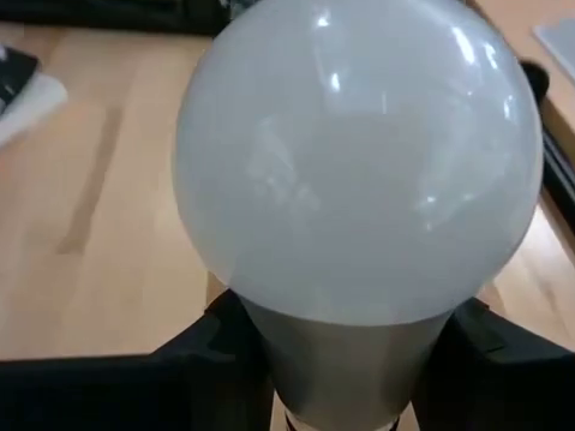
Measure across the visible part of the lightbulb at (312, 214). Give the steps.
Physical span ≈ 5.3 cm
Opposite edges: (180, 214), (532, 214)
Span in the image = 532 - 180 = 352 px
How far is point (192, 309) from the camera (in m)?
0.268
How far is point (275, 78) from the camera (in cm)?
5.2
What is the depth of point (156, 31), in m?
0.466
